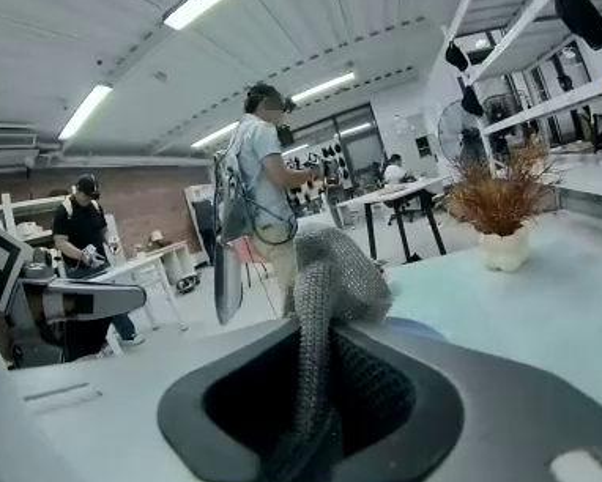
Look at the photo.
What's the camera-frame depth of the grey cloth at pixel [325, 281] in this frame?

Looks like 11 centimeters.

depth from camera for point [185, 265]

Depth: 461 centimeters.

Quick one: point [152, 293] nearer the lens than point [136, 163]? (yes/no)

Yes

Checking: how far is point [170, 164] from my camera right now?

Roughly 513 centimeters from the viewpoint.

